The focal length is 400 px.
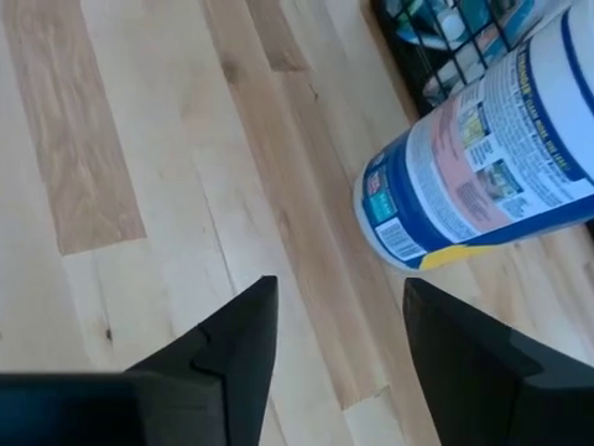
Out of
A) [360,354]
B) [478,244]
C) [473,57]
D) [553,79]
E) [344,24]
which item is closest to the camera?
[553,79]

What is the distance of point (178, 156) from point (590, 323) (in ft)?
1.48

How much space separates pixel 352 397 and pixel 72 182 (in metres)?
0.22

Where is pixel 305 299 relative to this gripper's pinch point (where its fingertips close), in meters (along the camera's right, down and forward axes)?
(-0.007, 0.034, 0.171)

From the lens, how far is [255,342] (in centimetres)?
7.7

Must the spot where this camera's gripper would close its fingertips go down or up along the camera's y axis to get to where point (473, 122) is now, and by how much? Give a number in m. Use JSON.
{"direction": "up", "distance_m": 0.075}

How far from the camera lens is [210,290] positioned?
253mm

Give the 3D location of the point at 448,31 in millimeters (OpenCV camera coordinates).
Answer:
(137, -173, 360)

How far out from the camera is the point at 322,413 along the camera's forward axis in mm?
260

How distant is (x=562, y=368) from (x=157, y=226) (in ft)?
0.75

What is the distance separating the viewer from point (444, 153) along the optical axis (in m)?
0.24

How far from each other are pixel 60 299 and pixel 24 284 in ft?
0.06

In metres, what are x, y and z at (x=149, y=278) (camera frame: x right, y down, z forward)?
(-0.087, 0.033, 0.238)

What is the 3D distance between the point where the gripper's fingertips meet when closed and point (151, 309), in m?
0.16

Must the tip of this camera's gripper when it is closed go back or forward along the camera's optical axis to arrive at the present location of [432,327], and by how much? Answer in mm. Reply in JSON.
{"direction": "back", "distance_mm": 24}

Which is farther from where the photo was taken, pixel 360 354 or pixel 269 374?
pixel 360 354

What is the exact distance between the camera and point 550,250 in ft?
1.41

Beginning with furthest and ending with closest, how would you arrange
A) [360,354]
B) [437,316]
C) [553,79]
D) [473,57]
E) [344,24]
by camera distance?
[344,24], [473,57], [360,354], [553,79], [437,316]

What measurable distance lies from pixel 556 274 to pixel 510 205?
269mm

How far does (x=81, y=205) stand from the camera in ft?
0.77

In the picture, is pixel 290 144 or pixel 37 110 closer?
pixel 37 110

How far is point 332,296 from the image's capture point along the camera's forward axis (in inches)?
11.44

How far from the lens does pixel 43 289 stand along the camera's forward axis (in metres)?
0.21

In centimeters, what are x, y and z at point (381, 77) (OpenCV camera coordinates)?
(8.3, -14.3, 39.3)

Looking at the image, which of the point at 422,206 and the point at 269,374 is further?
the point at 422,206

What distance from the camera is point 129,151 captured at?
0.26 meters

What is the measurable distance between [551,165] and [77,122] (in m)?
0.27
